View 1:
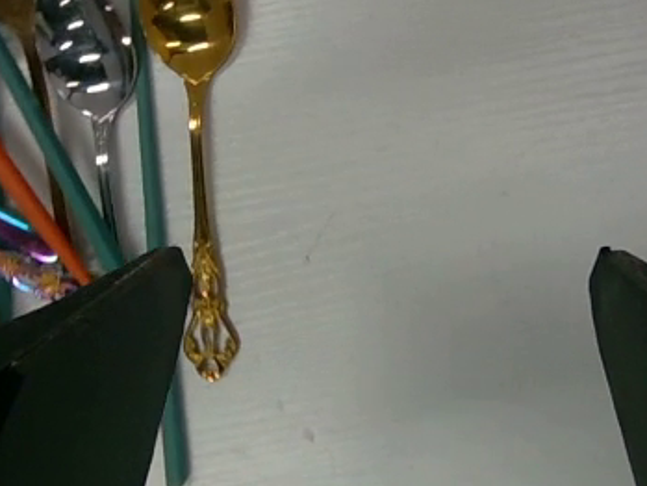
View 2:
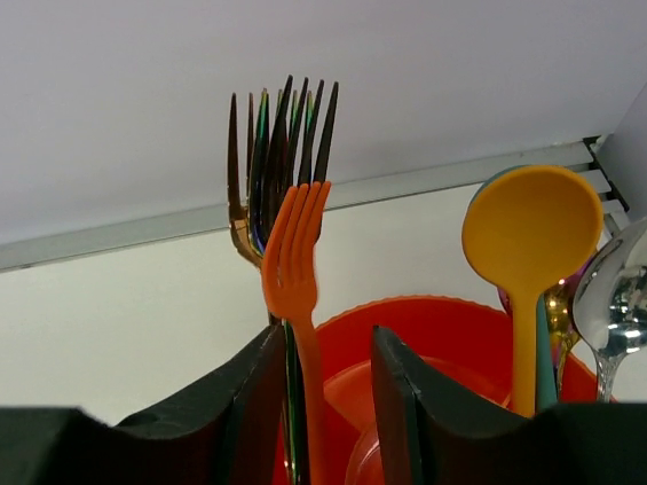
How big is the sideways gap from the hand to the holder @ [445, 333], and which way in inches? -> 2.1 in to the right, roughly.
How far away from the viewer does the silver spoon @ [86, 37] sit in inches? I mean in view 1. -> Depth: 9.7 in.
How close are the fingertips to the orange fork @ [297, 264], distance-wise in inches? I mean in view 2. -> I'd put it at 1.0 in.
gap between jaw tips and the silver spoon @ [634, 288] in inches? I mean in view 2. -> It's 3.7 in.
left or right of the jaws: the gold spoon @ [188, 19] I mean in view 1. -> Left!
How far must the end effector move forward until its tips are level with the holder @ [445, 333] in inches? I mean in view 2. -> 1.2 in from the fingertips.
